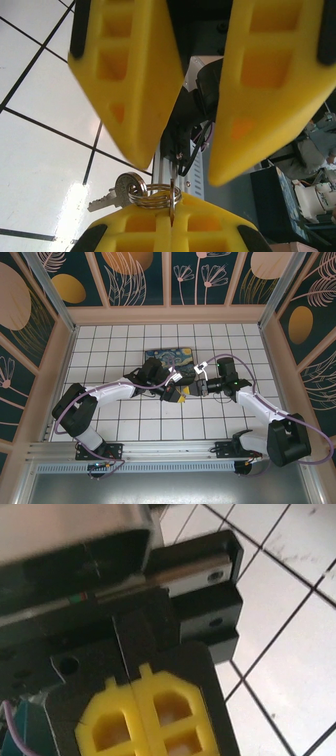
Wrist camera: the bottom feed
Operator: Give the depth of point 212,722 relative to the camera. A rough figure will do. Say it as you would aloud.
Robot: eleven centimetres
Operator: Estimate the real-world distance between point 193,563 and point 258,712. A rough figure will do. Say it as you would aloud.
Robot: twenty-two centimetres
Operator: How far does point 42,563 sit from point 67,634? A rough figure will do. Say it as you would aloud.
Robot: six centimetres
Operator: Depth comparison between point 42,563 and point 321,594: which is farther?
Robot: point 321,594
